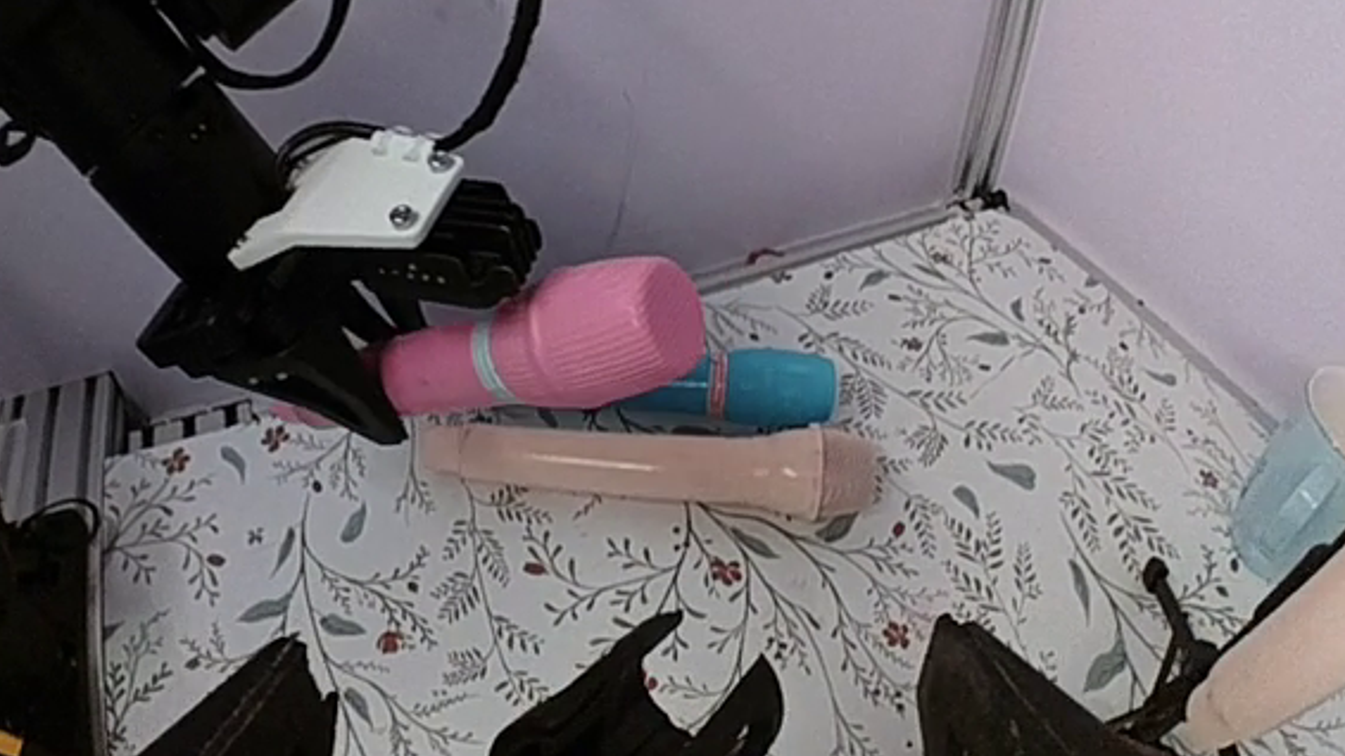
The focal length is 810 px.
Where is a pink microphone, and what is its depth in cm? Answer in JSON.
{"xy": [564, 341], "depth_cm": 23.8}
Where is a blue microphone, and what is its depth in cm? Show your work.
Location: (768, 388)
Endpoints: (727, 353), (727, 424)
Size in the image = 424 - 353 = 71 px
Real size ≈ 3.9 cm
Depth = focal length * real size / size in the image = 810 * 3.9 / 71 = 44.5 cm
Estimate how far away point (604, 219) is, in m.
0.579
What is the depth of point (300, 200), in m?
0.248
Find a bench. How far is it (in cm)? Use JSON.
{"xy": [447, 654], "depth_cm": 34.0}
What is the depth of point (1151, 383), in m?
0.471
